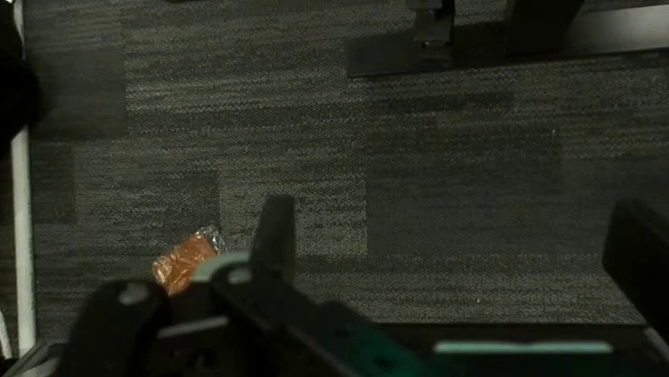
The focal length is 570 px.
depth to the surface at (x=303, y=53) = 1125 millimeters
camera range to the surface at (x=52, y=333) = 1247 millimeters
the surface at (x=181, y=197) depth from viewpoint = 1185 millimeters
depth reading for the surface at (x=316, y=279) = 1117 millimeters
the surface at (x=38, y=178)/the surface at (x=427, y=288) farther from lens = the surface at (x=38, y=178)
